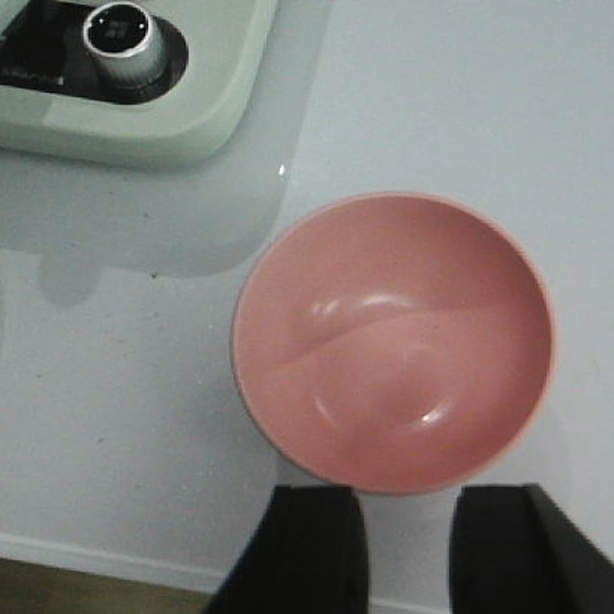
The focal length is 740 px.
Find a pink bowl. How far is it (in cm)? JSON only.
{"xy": [394, 337], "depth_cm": 36.1}
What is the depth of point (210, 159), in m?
0.401
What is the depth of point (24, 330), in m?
0.366
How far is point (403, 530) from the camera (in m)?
0.340
